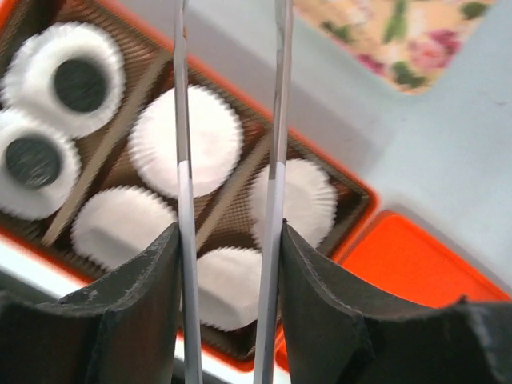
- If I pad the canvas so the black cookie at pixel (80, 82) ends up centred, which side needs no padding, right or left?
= right
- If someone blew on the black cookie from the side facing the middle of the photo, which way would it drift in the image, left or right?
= left
